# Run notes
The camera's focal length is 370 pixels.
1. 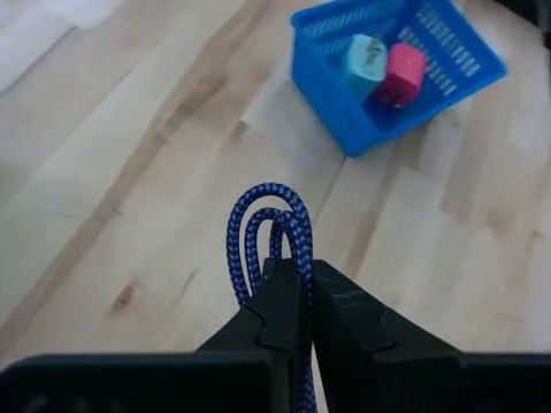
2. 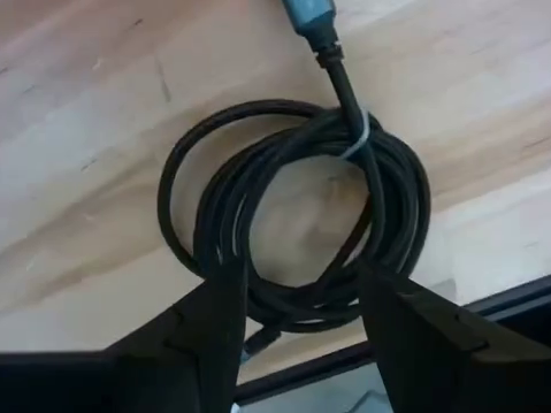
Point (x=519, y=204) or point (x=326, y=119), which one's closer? point (x=326, y=119)
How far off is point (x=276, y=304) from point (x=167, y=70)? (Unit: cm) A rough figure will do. 9
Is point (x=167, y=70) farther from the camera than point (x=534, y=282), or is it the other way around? point (x=534, y=282)
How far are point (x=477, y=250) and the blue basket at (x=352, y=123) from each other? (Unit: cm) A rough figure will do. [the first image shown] 15
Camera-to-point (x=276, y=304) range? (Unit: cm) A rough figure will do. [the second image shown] 14
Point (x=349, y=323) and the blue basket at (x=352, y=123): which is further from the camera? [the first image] blue basket at (x=352, y=123)
